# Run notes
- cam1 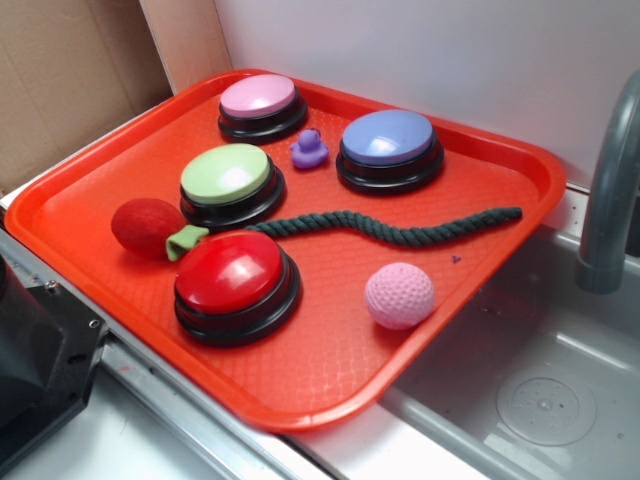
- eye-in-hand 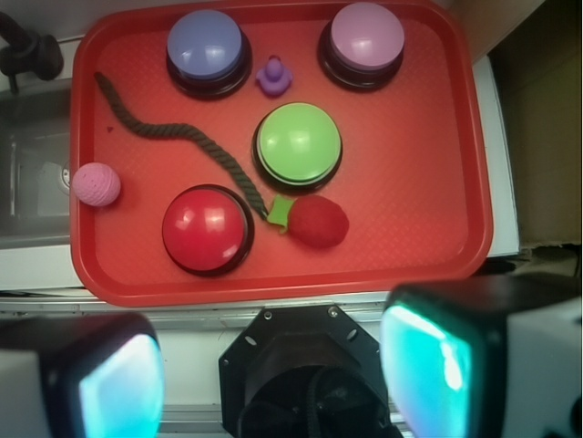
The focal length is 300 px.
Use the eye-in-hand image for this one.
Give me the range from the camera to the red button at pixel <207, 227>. Approximately 0.253 m.
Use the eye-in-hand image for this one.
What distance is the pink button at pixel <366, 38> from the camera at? 0.274 m, roughly.
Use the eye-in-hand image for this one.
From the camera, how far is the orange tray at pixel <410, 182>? 0.297 m from the camera.
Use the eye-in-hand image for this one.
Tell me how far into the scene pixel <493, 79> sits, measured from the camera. Looks like 0.307 m.
